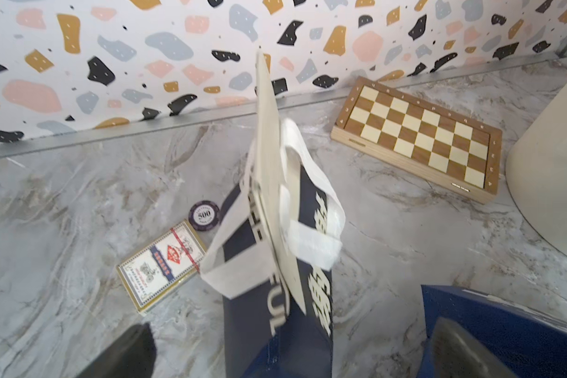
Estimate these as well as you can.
Query: Where's the chessboard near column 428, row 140 relative to the claw, left or right?
Result: For the chessboard, it's right.
Query: Is the chessboard still farther away than 70 centimeters along the line the tool tip is pointing?
Result: nope
